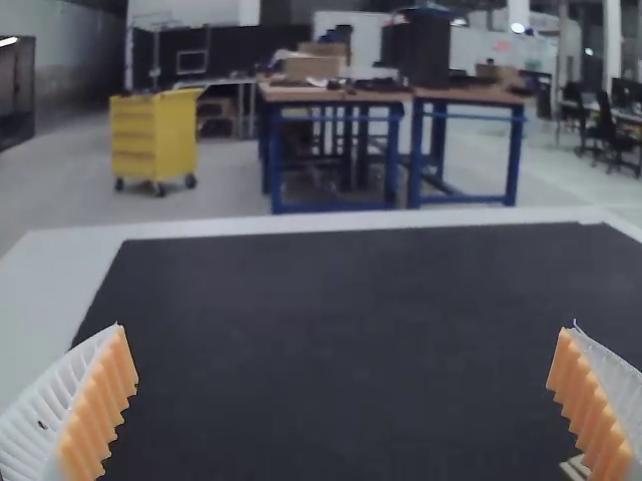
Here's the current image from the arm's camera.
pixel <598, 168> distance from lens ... 603.6 cm
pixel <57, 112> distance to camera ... 743.5 cm
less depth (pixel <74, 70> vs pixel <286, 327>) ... pixel <286, 327>
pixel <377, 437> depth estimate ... 46.0 cm
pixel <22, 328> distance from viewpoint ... 60.8 cm
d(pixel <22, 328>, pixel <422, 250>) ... 66.1 cm
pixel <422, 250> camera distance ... 94.2 cm
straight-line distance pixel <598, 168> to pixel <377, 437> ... 645.7 cm
